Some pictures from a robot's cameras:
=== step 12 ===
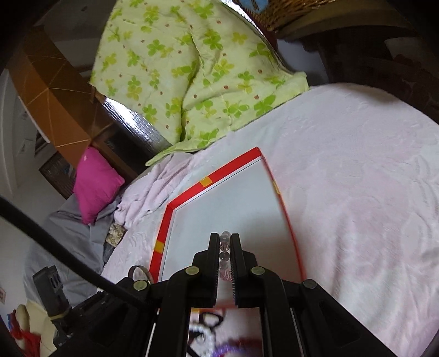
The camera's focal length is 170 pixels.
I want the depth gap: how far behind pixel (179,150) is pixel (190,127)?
4.0 inches.
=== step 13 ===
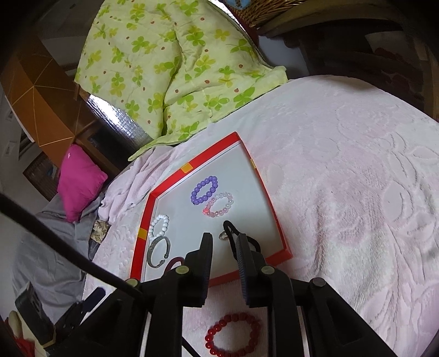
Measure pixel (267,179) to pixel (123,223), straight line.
20.4 inches.
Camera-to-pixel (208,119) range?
22.8 inches.
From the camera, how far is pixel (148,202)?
15.3 inches.
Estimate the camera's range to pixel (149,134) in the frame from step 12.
37.8 inches.
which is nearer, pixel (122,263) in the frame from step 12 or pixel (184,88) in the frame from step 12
Pixel (122,263) in the frame from step 12.
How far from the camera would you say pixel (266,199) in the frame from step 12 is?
10.0 inches.
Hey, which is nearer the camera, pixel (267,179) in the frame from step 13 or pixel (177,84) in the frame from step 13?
Pixel (267,179) in the frame from step 13.
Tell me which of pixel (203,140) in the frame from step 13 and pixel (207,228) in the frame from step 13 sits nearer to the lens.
Pixel (207,228) in the frame from step 13.
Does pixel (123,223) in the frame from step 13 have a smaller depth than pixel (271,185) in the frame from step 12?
No.
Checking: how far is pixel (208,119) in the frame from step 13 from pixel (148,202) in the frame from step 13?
14.8 inches.
